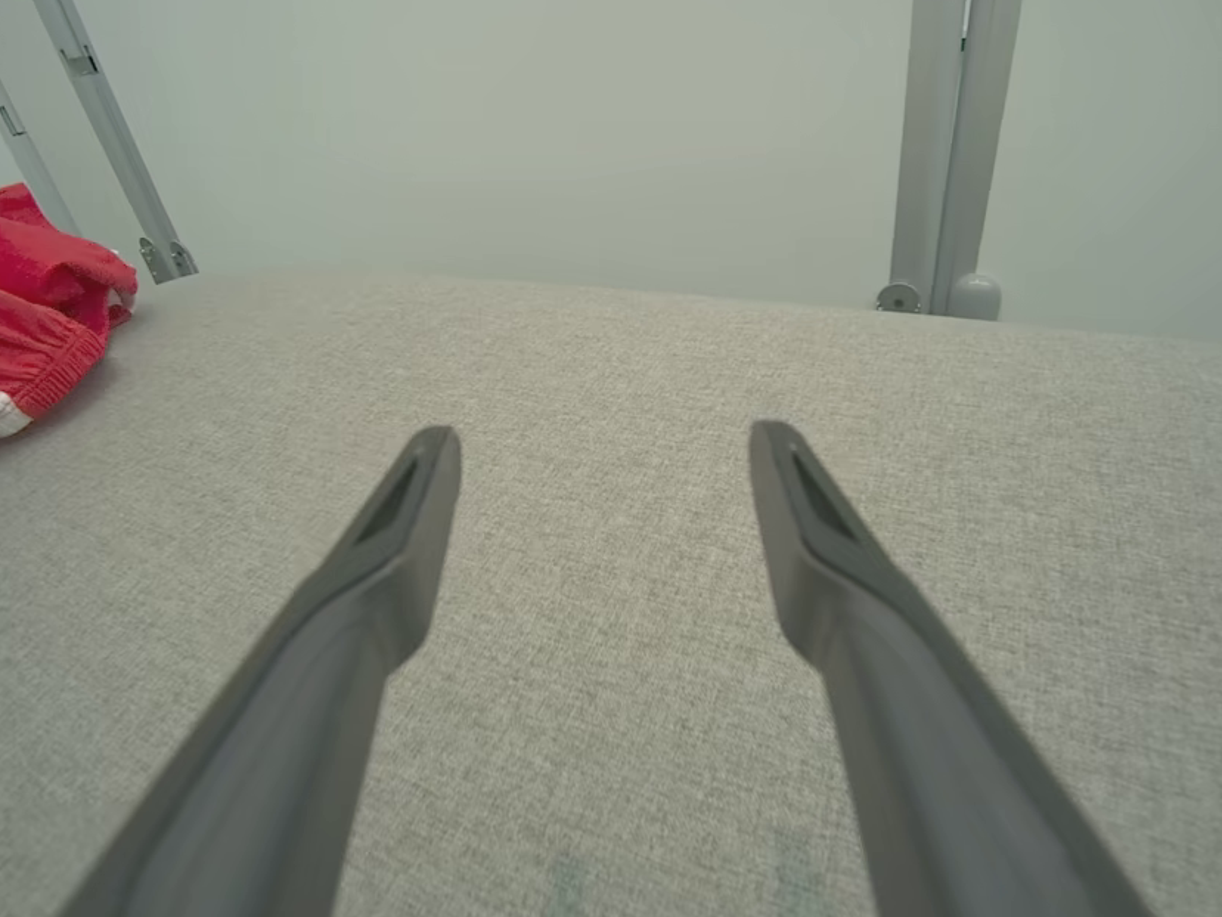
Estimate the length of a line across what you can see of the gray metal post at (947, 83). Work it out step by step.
True span ≈ 7.2 cm
Edges: (905, 80), (1008, 89)
Span in the image = sqrt((1008 - 905)^2 + (89 - 80)^2) = 103 px
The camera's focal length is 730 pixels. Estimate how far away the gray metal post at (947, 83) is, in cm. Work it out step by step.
Depth = focal length * true span / span in the image = 730 * 7.2 / 103 = 51.0 cm
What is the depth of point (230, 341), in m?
0.417
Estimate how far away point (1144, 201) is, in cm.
52.6
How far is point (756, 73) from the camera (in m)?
0.589
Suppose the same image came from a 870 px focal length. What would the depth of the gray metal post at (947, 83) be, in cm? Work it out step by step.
Depth = focal length * true span / span in the image = 870 * 7.2 / 103 = 60.8 cm
